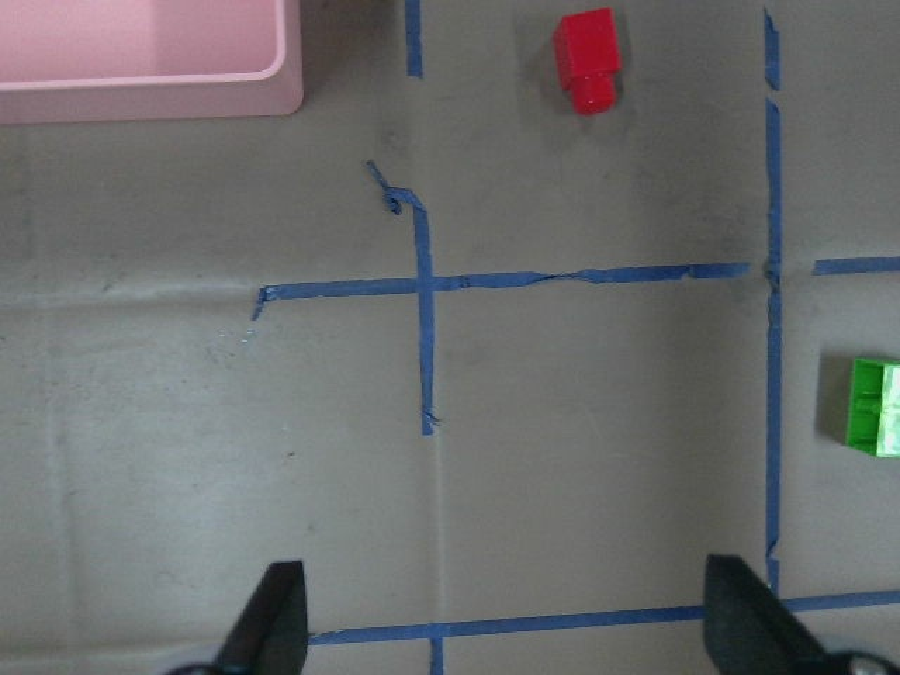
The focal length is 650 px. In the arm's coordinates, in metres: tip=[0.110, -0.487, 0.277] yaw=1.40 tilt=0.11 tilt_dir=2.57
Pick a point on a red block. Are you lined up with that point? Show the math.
Red block: at (585, 42)
Going straight down, the gripper lands at: (454, 418)
Error right in the image: about 0.083 m
Error up in the image: about 0.232 m
Image right, in the arm's axes = (cos(yaw), sin(yaw)) = (cos(1.40), sin(1.40)) = (0.170, 0.985)
Image up, in the arm's axes = (-sin(yaw), cos(yaw)) = (-0.985, 0.170)
Move = error right * image right + error up * image up = 0.083 * (0.170, 0.985) + 0.232 * (-0.985, 0.170) = (-0.214, 0.121) m
Target = tip + move = (0.110, -0.487) + (-0.214, 0.121) = (-0.104, -0.366) m
Distance to move = sqrt((-0.214)^2 + 0.121^2) = 0.246 m
Lined up (within 0.02 m)? 0.246 >= 0.02, so no
